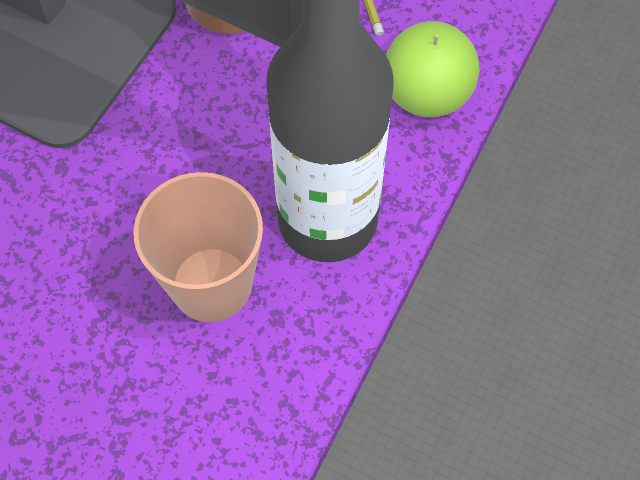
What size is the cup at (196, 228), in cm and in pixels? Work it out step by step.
Real size ≈ 10.0 cm
Edges: (161, 185), (249, 294)
Size in the image = √((249 − 161)² + (294 − 185)²) = 140 px
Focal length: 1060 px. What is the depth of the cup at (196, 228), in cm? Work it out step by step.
Distance = focal length × real size ÷ size in the image = 1060 × 10.0 ÷ 140 = 75.7 cm
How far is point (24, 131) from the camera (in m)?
0.82
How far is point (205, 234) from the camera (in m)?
0.77
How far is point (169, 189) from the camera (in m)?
0.71
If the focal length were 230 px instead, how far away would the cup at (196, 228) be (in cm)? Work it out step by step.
Distance = focal length × real size ÷ size in the image = 230 × 10.0 ÷ 140 = 16.4 cm
